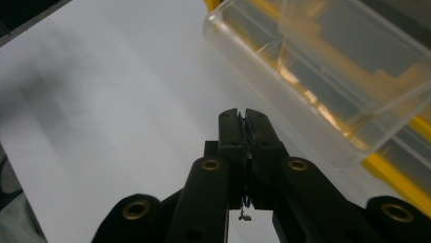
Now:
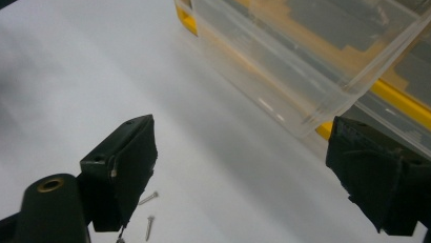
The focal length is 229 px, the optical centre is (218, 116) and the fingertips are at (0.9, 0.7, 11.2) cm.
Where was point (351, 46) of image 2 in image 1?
[383, 71]
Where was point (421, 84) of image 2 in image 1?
out of view
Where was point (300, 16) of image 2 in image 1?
[329, 35]
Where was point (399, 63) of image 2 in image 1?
out of view
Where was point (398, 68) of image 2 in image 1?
out of view
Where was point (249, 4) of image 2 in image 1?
[279, 21]
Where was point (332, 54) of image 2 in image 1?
[362, 78]
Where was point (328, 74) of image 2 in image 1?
[357, 96]
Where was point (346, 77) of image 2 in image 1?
[376, 102]
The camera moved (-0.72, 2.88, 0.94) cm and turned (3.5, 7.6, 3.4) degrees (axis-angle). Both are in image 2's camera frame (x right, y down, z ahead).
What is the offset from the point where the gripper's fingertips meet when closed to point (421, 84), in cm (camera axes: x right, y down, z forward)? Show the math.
In image 1: out of view, so can't triangulate
Depth by eye ≈ 17.2 cm
Right of the camera ≈ 15.4 cm
Down from the camera ≈ -2.4 cm
Offset = (right, down, depth) - fingertips = (15.4, -2.4, 17.2) - (0.9, 0.7, 11.2) = (14.5, -3.1, 6.0) cm
Between the fingers? no
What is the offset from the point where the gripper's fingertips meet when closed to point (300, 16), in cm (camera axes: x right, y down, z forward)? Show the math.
In image 1: (329, 35)
Lens distortion: small
Corrected for the turn = (329, 35) rotated by (-3.5, -7.6, -3.4) degrees = (288, 49)
Parallax in y = 49 - 16 = 33 px
Pixels from centre = 49 - 116 = -67 px
Depth = (focal length · move down - pixels from centre · move ahead) / parallax = (229 · 2.88 - (-67) · 0.94) / 33 = (659.52 - (-62.98)) / 33 = 722.5 / 33 = 21.9 cm
Right of the camera = (x - centre x) · depth / focal length = (300 - 218) · 21.9 / 229 = 7.8 cm
Down from the camera = (y - centre y) · depth / focal length = (16 - 116) · 21.9 / 229 = -9.6 cm
Offset = (right, down, depth) - fingertips = (7.8, -9.6, 21.9) - (0.9, 0.7, 11.2) = (6.9, -10.3, 10.7) cm
Between the fingers? no
